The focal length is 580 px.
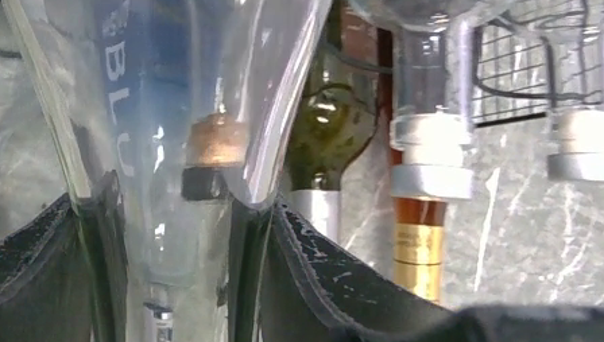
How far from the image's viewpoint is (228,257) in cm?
13.1

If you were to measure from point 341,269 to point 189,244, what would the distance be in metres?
0.047

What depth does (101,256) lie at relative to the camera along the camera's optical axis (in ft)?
0.393

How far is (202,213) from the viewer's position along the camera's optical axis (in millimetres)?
128

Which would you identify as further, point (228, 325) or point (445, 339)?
point (228, 325)

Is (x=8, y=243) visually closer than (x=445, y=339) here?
No

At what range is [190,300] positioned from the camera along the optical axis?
0.128 meters

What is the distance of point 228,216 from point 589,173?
217 mm

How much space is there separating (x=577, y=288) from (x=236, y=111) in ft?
1.615

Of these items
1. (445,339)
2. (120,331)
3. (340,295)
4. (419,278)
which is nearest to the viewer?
(445,339)

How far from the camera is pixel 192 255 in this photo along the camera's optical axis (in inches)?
5.04

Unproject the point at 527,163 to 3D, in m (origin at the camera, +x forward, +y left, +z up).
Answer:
(0.522, -0.185, 0.008)

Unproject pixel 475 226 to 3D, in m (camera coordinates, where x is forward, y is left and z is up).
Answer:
(0.486, -0.132, -0.042)

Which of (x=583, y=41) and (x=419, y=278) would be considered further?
(x=419, y=278)

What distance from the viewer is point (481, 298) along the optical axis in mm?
486

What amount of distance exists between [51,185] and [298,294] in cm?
27.3

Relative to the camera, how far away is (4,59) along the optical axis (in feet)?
0.984

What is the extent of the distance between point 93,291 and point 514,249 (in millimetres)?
444

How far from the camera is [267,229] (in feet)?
0.369

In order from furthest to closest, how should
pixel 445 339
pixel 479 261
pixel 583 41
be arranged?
pixel 479 261 > pixel 583 41 > pixel 445 339

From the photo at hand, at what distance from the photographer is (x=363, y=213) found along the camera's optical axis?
0.430m

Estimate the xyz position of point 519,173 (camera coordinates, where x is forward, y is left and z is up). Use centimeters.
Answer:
(51.6, -17.6, 0.0)

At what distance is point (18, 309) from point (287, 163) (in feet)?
0.891
